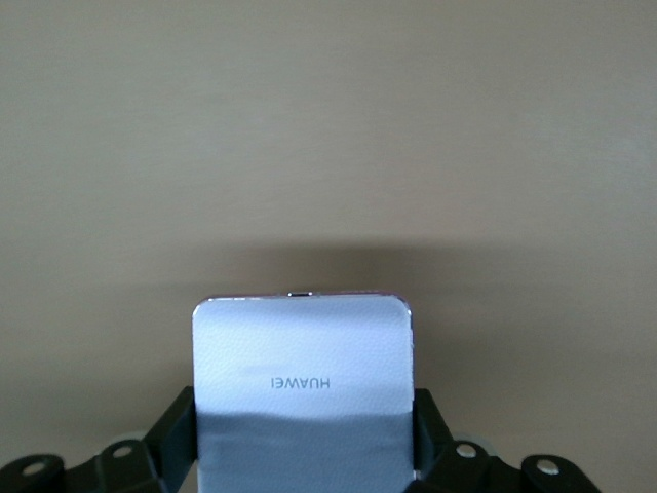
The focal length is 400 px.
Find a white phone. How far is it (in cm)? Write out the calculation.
Position in the image: (304, 375)
Edges: (195, 392), (413, 392)
Size in the image = 413 - 195 = 218 px
Actual size ≈ 7.2 cm
Depth = focal length × actual size / size in the image = 400 × 7.2 / 218 = 13.2 cm
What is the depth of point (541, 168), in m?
0.211
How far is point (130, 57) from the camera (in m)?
0.196
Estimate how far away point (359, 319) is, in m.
0.130
